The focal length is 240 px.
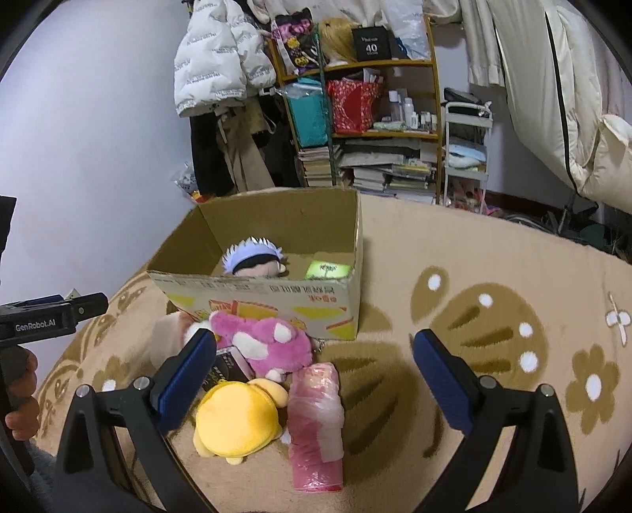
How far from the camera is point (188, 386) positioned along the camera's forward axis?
73 mm

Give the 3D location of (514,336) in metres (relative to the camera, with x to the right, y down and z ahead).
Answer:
(0.236, 0.088, 0.206)

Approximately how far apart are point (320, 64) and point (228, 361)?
1106mm

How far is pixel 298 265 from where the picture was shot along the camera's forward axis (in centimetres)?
35.9

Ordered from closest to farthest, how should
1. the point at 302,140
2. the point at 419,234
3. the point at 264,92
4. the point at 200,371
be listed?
the point at 200,371 < the point at 419,234 < the point at 264,92 < the point at 302,140

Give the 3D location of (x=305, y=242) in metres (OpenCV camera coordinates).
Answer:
(-0.013, -0.029, 0.355)

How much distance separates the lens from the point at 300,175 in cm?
121.6

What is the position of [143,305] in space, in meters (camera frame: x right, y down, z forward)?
(-0.317, 0.081, 0.366)

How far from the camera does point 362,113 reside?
88.1 cm

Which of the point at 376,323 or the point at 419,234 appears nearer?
the point at 376,323

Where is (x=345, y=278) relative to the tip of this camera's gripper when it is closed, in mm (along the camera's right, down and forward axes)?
(23, -24, 62)

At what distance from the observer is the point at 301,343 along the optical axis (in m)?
0.230

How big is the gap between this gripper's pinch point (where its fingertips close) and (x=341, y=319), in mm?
107

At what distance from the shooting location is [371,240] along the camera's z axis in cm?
38.6

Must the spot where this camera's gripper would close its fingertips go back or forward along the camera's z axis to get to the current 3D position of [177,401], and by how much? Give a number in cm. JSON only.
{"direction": "back", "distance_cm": 6.5}

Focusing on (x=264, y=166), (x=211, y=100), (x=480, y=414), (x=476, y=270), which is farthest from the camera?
(x=264, y=166)

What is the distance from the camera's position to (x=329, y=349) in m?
0.261

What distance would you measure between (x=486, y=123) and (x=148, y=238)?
1.651 metres

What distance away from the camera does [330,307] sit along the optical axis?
0.219 m

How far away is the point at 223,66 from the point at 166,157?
0.627 m

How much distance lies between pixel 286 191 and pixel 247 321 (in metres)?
0.167

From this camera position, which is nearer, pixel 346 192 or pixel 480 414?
pixel 480 414

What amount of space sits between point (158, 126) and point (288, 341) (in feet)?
4.403

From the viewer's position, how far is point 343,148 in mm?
1079

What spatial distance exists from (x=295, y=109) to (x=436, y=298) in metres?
0.983

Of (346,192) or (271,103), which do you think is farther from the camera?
(271,103)

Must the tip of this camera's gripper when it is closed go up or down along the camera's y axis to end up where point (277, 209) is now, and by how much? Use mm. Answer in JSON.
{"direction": "up", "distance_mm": 107}
